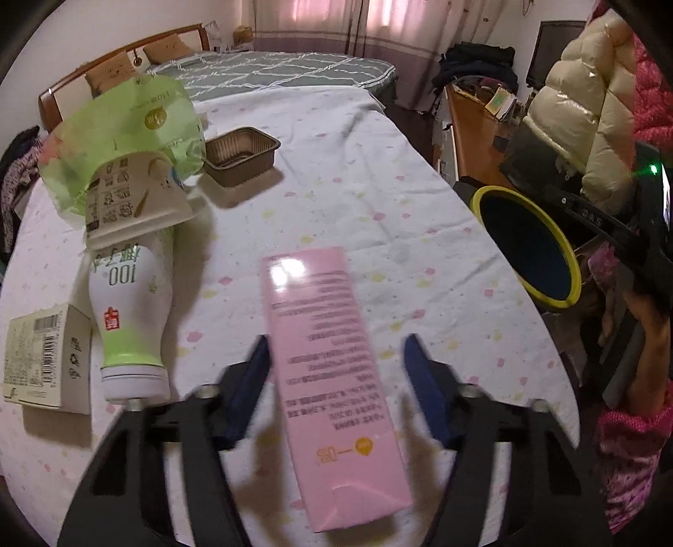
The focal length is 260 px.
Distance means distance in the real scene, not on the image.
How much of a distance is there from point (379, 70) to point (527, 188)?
1.347 m

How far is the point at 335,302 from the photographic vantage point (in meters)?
0.113

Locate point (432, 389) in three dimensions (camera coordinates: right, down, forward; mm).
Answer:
(33, 38, 78)

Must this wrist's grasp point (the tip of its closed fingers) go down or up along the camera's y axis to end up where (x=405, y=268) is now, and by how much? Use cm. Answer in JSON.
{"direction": "up", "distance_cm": 4.1}

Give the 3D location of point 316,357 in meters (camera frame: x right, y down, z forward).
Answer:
(-0.007, 0.032, 0.099)

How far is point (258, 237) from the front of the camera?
0.186m

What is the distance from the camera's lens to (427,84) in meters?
2.011

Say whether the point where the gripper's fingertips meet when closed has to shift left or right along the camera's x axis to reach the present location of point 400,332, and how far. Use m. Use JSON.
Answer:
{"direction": "right", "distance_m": 0.042}

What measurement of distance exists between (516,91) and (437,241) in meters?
2.302

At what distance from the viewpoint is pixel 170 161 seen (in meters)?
0.134

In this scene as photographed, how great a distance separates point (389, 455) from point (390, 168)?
256mm

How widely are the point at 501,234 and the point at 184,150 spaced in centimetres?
48.7

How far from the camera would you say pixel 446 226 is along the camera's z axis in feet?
0.710

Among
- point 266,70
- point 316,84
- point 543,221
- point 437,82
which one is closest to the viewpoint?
point 543,221

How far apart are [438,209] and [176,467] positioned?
11.29 inches

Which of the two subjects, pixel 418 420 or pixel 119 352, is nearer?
pixel 119 352

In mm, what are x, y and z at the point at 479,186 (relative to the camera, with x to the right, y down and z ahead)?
(406, -257, 613)

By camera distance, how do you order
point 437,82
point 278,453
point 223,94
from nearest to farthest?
point 278,453 < point 223,94 < point 437,82

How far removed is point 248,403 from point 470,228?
0.762 ft

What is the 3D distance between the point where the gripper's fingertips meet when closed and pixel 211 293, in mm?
89

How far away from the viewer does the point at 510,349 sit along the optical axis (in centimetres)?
15.6

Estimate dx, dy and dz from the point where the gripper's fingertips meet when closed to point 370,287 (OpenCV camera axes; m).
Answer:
(0.024, -0.028, 0.042)

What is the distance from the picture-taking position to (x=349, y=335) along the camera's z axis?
10.7cm

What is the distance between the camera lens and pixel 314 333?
0.340ft

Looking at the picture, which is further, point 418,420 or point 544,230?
point 544,230

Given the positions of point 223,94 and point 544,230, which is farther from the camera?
point 223,94

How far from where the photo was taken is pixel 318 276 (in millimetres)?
119
